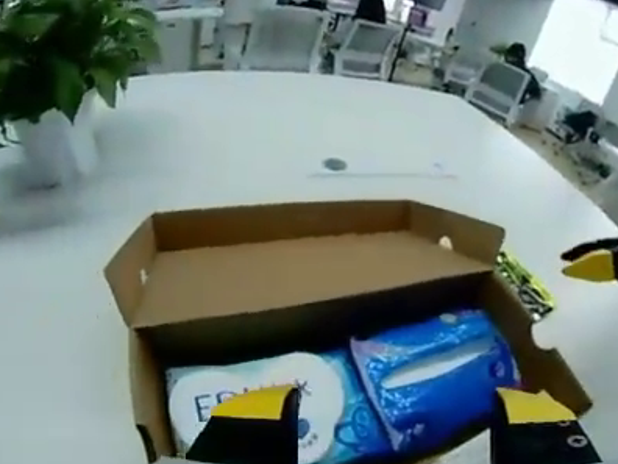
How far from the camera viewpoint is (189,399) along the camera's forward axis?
0.178 m

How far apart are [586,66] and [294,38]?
4581 millimetres

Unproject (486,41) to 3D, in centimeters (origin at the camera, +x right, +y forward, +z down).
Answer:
(309.4, 488.4, -374.2)

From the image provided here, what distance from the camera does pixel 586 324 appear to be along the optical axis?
32.3 centimetres

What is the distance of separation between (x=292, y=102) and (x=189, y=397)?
2.274 ft

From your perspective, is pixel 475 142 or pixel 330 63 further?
pixel 330 63

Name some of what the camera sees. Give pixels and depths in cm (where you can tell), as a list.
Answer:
- brown cardboard shoe box (326, 281): 25.2 cm
- blue soft pack (433, 378): 20.9 cm
- white-and-blue pack (322, 394): 19.1 cm
- white table (61, 344)
- green-and-black pouch (526, 281): 37.3 cm
- potted plant (42, 55)

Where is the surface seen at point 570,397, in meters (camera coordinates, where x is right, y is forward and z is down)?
(0.198, 0.174, 0.131)

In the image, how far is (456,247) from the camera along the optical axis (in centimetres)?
31.0

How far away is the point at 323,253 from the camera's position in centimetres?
31.7

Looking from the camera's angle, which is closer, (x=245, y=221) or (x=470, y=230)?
(x=470, y=230)

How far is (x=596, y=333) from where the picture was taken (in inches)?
12.14

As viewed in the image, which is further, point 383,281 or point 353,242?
point 353,242

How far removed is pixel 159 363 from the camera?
201mm

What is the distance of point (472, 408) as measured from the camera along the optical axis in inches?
7.74

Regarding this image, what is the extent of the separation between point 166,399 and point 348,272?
0.569 ft

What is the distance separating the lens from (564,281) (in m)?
0.385

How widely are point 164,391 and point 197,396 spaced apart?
0.030 m
